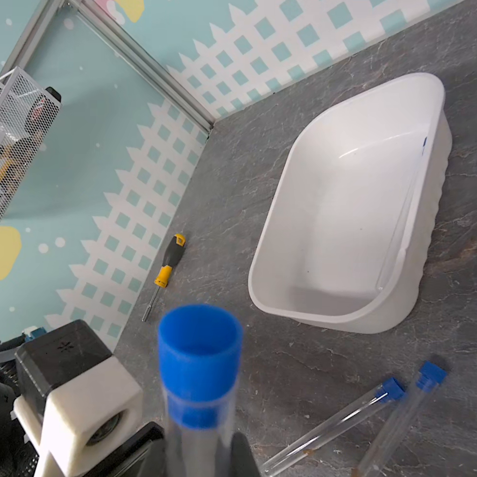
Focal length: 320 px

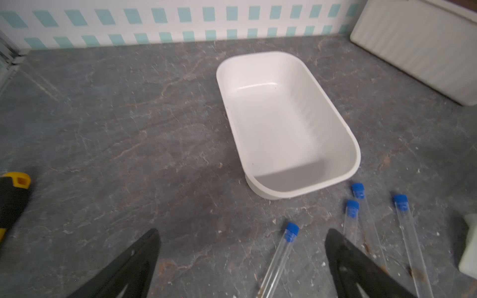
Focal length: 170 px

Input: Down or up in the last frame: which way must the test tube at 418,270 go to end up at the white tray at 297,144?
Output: up
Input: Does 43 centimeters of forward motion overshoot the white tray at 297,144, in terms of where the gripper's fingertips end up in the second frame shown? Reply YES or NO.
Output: YES.
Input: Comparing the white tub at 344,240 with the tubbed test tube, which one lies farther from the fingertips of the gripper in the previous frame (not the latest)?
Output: white tub
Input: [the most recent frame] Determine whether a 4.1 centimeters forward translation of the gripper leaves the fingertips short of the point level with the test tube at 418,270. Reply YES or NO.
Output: YES.
